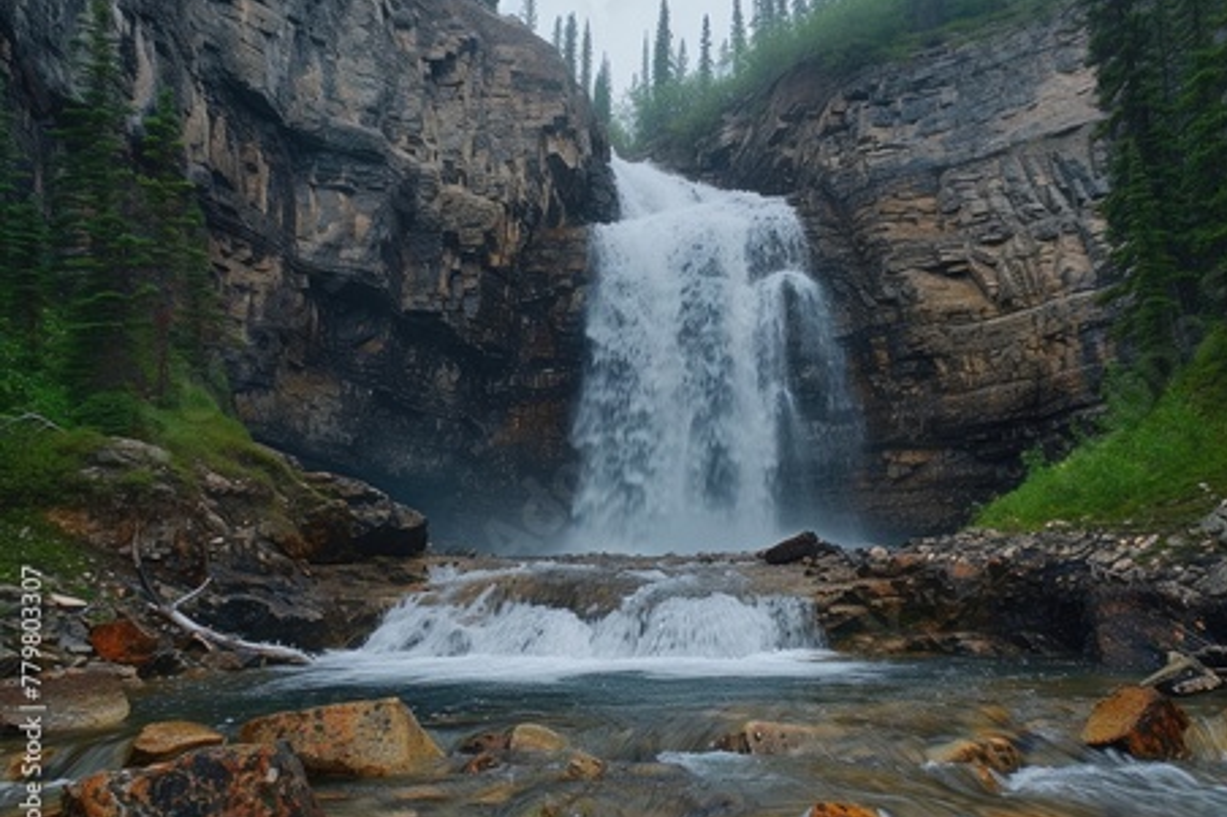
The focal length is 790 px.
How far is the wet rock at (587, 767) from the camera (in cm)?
604.7
